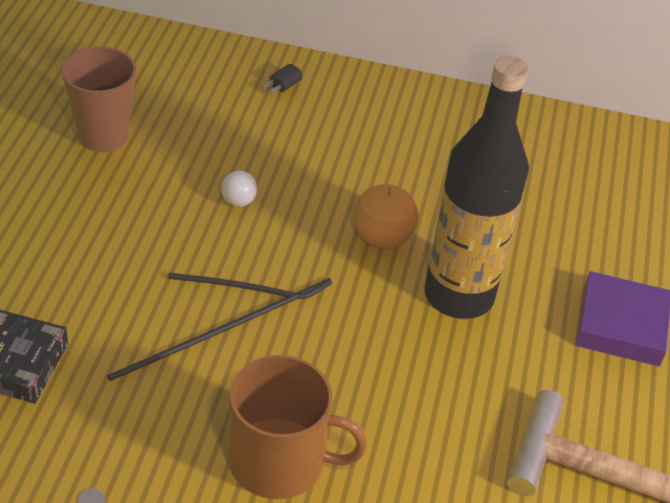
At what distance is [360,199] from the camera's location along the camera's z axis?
4.376 ft

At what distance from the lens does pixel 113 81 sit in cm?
143.1

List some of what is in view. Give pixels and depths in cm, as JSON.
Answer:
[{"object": "plug", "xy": [284, 79], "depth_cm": 151.9}, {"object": "box", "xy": [624, 319], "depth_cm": 128.0}, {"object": "mug", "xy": [284, 409], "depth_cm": 117.2}, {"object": "cup", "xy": [101, 108], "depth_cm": 137.2}]

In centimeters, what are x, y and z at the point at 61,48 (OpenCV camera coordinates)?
(-34.6, -25.6, 155.8)

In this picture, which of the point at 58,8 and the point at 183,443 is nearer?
the point at 183,443

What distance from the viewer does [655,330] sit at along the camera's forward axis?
1272 millimetres

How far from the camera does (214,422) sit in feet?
3.869

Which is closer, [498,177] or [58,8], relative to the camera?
[498,177]

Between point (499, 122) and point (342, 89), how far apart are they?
44.3cm

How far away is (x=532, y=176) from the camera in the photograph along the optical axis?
1460 millimetres

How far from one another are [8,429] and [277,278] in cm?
32.4

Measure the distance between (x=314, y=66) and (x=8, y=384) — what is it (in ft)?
2.013

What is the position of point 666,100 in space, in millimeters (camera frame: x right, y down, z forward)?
(406, -185, 1529)

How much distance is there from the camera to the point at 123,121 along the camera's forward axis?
1.406 meters

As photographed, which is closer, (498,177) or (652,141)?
(498,177)

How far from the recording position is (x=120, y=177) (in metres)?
1.403

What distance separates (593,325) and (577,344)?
0.026m

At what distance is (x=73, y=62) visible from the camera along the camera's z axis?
1397mm
